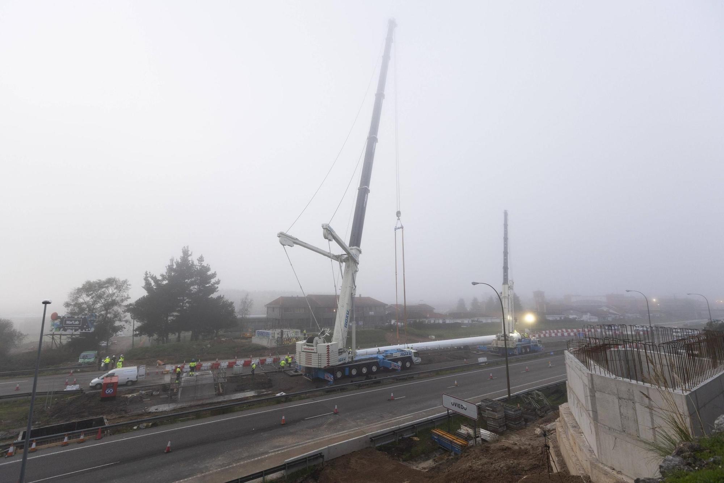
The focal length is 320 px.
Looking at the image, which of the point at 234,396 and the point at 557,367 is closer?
the point at 234,396

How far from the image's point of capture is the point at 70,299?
41938mm

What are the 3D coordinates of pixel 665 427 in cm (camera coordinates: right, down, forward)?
(659, 404, 696)

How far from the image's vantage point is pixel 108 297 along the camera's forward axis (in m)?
43.5

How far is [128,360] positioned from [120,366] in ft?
37.2

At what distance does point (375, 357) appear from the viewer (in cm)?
2788

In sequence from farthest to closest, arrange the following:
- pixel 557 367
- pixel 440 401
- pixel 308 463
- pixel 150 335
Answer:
pixel 150 335 → pixel 557 367 → pixel 440 401 → pixel 308 463

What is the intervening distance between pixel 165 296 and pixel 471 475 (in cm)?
4583

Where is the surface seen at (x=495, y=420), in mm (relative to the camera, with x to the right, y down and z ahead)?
(6548, 8773, 15680)

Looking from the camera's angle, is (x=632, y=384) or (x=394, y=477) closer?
(x=632, y=384)

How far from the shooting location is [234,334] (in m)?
58.4

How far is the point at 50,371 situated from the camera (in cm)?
3125

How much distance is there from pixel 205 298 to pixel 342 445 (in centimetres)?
4099

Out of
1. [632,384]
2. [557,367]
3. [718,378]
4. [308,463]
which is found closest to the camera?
[632,384]

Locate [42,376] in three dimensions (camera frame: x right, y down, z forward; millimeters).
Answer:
(-30155, 12726, 30266)

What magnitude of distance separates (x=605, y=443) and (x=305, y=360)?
18.7 m

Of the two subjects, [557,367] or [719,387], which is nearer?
[719,387]

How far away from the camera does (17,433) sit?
50.7ft

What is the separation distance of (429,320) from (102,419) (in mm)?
70917

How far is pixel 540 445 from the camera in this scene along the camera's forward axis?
1266 centimetres

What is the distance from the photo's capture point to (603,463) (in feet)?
26.5

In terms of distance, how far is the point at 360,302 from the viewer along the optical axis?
68.1 meters

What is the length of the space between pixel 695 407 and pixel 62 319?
158 ft
